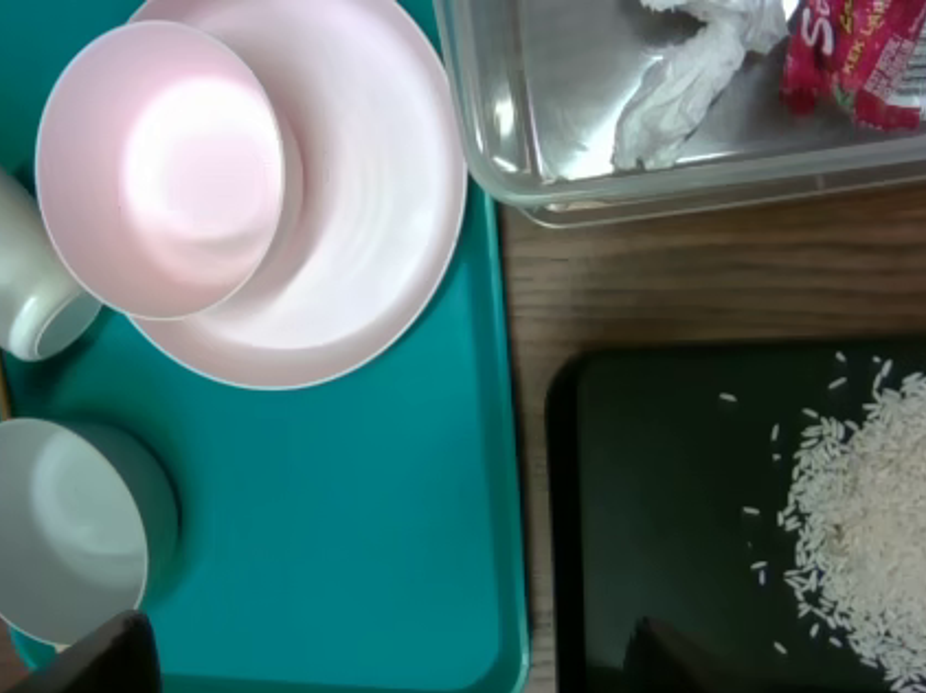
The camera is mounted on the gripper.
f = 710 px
To center the gripper on the black tray at (663,468), go left or right?
[A] left
[B] right
=> [B]
Determine how far the end effector tips are from the red wrapper at (872,47).
[A] 25cm
[B] 12cm
=> [A]
What is the remaining forward travel for the fingers to reach the teal tray at (336,612)?
[A] 72cm
[B] 39cm
[C] 22cm
[D] 12cm
=> [C]
Estimate the distance between the camera and the black tray at (663,468).
[A] 31cm
[B] 57cm
[C] 107cm
[D] 200cm
=> [A]
Is the teal tray at (336,612) further left than the gripper is?
[A] Yes
[B] No
=> [A]
